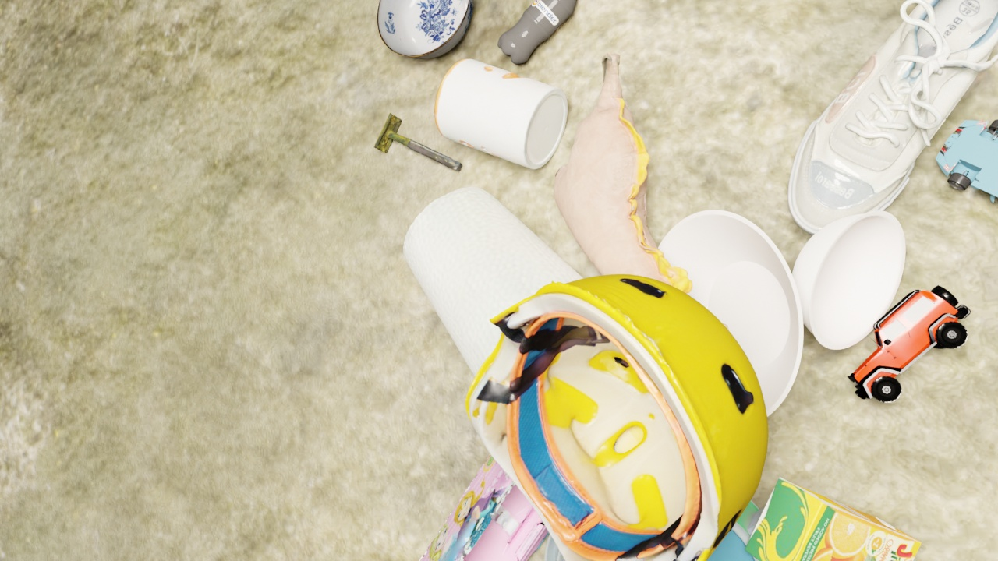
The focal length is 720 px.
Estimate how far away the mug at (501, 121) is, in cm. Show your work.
Opposite edges: (438, 89), (563, 133)
Physical size ≈ 13.0 cm
Apparent size = √((563 − 438)² + (133 − 89)²) = 133 px
Depth = focal length × physical size / apparent size = 720 × 13.0 / 133 = 70.4 cm
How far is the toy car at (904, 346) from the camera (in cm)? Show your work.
Opposite edges: (856, 394), (965, 305)
Physical size ≈ 10.7 cm
Apparent size = √((965 − 856)² + (394 − 305)²) = 141 px
Depth = focal length × physical size / apparent size = 720 × 10.7 / 141 = 54.6 cm
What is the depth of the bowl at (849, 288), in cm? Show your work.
Opposite edges: (849, 216), (848, 347)
Physical size ≈ 10.2 cm
Apparent size = √((849 − 848)² + (347 − 216)²) = 131 px
Depth = focal length × physical size / apparent size = 720 × 10.2 / 131 = 56.1 cm
